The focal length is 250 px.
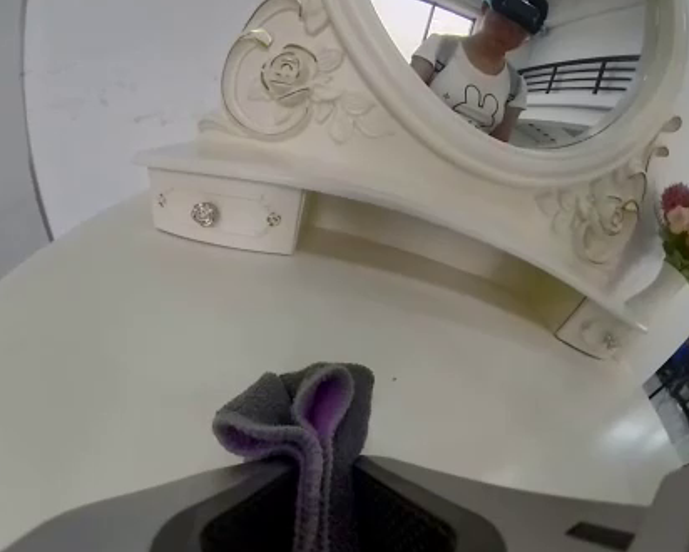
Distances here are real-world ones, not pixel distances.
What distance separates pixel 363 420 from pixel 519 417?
0.540 feet

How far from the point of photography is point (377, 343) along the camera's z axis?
0.649 feet

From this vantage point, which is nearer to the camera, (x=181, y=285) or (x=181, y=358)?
(x=181, y=358)

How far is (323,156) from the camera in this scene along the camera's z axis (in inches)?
12.69

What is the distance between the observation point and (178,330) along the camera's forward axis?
15.5cm

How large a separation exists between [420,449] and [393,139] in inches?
12.99

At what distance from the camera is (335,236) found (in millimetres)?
351

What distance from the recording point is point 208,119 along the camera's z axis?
0.954 feet

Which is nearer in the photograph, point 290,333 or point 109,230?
point 290,333

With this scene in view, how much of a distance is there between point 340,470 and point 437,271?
12.21 inches

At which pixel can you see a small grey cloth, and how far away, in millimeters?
(318, 400), 96 millimeters

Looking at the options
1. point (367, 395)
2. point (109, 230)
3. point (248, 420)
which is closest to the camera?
point (248, 420)

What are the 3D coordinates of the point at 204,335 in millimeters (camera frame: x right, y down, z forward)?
(-99, 39, 159)

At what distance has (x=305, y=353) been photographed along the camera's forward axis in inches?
6.69

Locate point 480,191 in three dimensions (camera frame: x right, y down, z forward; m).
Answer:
(0.185, -0.120, 0.330)

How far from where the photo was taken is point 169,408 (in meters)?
0.11

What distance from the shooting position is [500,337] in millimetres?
263

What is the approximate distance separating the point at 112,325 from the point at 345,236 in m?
0.29
